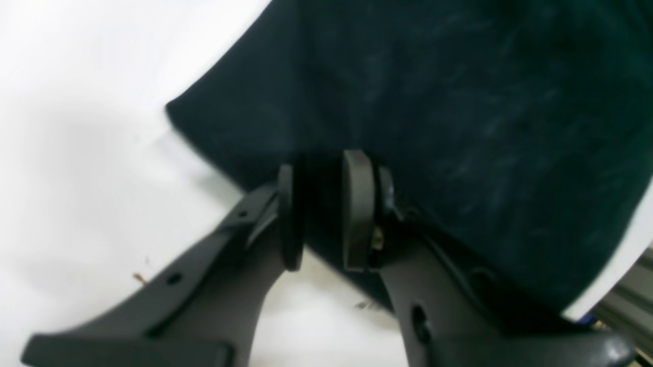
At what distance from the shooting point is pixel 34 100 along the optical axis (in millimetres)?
133

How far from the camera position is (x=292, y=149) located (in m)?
0.12

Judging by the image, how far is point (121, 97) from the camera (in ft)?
0.43

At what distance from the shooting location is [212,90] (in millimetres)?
121

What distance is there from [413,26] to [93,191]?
17.5 centimetres

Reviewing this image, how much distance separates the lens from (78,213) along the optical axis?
143mm

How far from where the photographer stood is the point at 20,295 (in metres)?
0.15

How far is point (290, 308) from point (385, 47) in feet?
0.45

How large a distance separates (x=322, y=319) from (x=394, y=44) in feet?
0.46

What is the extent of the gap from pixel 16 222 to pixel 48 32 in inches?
3.94

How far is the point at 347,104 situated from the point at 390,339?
12.4cm

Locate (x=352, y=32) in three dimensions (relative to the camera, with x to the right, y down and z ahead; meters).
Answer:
(0.009, -0.066, 0.118)

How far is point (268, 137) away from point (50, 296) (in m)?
0.16

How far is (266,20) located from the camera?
119 mm

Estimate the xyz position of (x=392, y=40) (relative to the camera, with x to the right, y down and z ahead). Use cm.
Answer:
(2.6, -6.3, 12.0)

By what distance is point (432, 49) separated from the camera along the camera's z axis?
12.2 cm

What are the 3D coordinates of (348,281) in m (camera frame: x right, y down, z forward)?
(0.008, 0.049, 0.143)

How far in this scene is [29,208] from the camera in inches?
5.62
